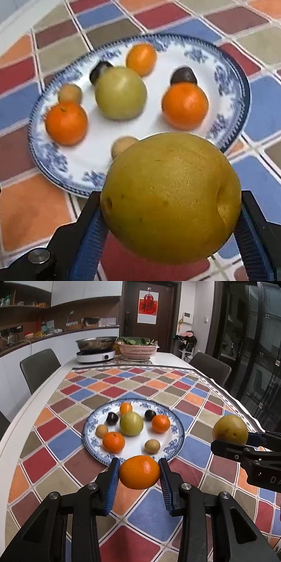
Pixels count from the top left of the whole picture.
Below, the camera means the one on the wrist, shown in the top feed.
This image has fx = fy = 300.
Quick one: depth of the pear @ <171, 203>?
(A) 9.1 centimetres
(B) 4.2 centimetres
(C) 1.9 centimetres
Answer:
(A)
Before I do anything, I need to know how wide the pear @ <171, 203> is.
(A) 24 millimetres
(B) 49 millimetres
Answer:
(B)
